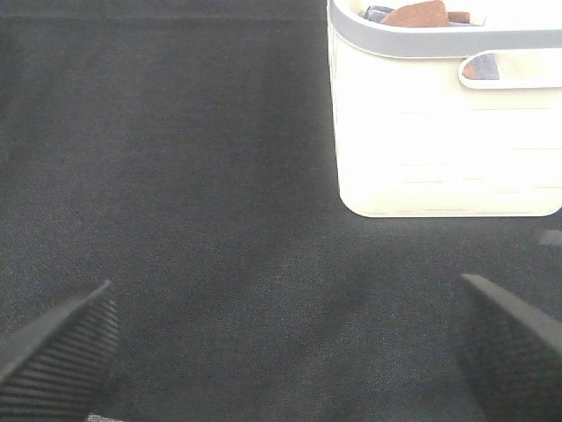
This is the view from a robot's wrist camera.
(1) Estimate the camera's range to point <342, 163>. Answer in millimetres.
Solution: About 407 mm from the camera.
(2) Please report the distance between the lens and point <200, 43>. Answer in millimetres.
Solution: Close to 644 mm.
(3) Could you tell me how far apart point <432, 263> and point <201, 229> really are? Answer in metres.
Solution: Estimated: 0.223 m.
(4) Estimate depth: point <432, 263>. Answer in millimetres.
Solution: About 407 mm from the camera.
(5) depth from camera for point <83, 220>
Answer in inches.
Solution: 17.7 in from the camera.
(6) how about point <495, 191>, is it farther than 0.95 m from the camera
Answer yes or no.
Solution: No
